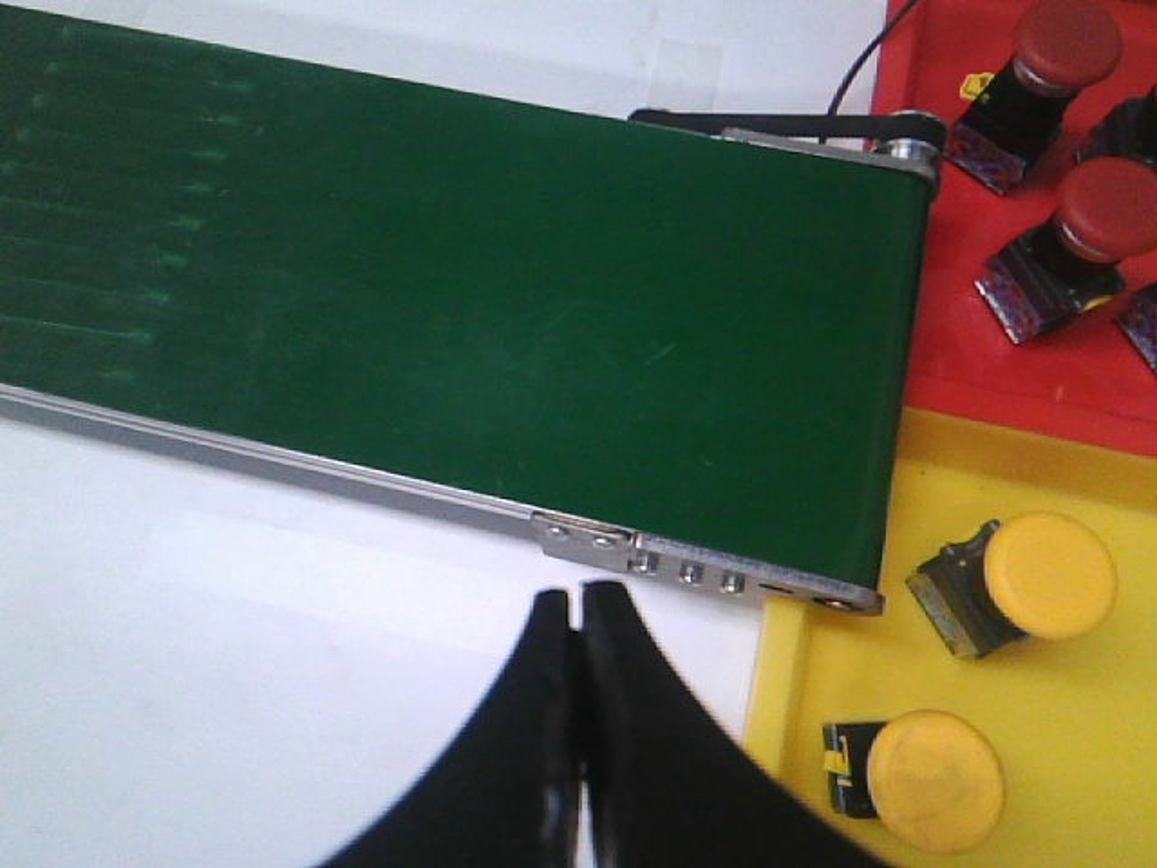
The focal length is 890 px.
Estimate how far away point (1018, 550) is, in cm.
27.1
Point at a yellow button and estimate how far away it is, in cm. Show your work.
Location: (1051, 574)
Edges: (999, 608), (1099, 541)
Apparent size = √((1099 - 999)² + (608 - 541)²) = 120 px
True size ≈ 3.7 cm
Depth = focal length · true size / apparent size = 890 · 3.7 / 120 = 27.4 cm
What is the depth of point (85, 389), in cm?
30.5
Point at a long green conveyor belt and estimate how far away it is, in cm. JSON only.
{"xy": [492, 302], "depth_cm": 31.0}
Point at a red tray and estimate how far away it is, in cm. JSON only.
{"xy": [1078, 384], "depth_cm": 36.3}
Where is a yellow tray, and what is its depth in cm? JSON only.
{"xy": [1067, 709], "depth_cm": 32.7}
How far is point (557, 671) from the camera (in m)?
0.09
